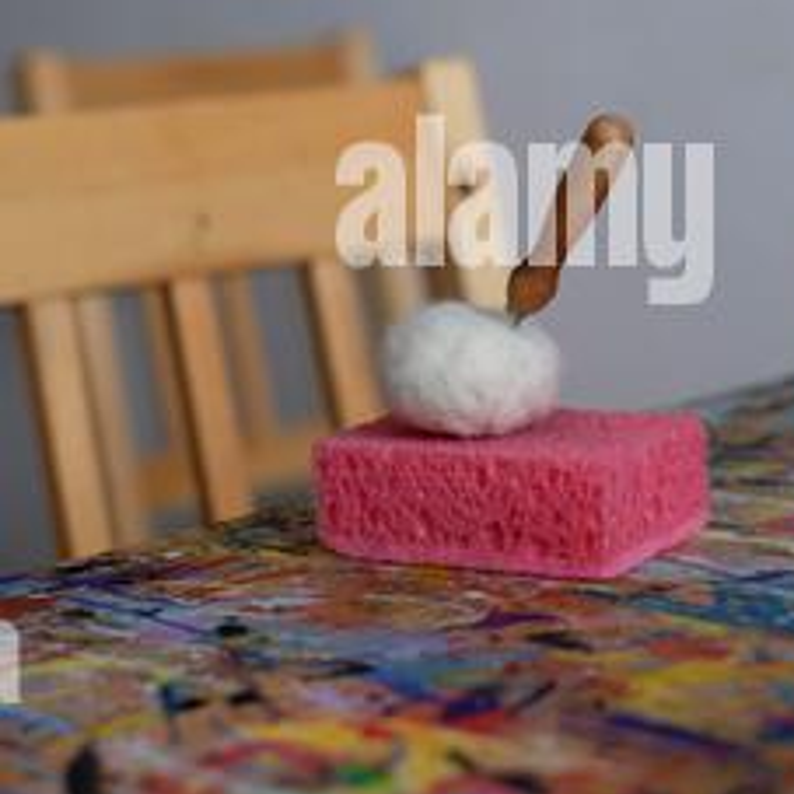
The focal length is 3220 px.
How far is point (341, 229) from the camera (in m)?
1.196
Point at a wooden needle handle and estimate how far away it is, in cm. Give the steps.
Pixel: (571, 211)
Endpoints: (515, 316), (620, 117)
Span in the image = √((620 − 515)² + (316 − 117)²) = 225 px
True span ≈ 6.1 cm
Depth = focal length × true span ÷ span in the image = 3220 × 6.1 ÷ 225 = 87.3 cm
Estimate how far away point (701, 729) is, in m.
0.741
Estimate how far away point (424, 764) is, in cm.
72.7
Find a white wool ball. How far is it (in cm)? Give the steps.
Pixel: (466, 372)
Endpoints: (383, 362), (557, 379)
Span in the image = √((557 − 383)² + (379 − 362)²) = 175 px
True span ≈ 4.8 cm
Depth = focal length × true span ÷ span in the image = 3220 × 4.8 ÷ 175 = 88.3 cm
